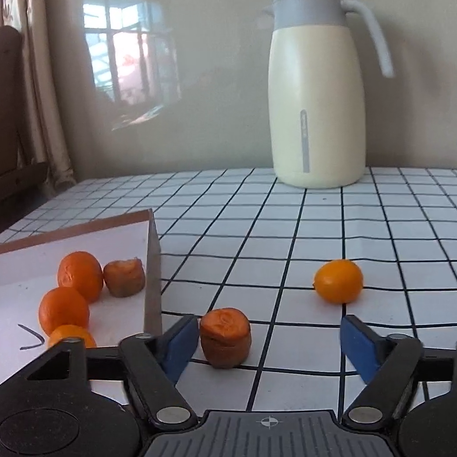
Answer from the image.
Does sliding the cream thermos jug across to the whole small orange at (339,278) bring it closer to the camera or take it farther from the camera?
closer

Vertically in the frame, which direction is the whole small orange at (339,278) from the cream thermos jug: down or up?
down

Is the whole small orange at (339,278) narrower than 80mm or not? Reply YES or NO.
YES

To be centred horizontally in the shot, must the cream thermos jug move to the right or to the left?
left

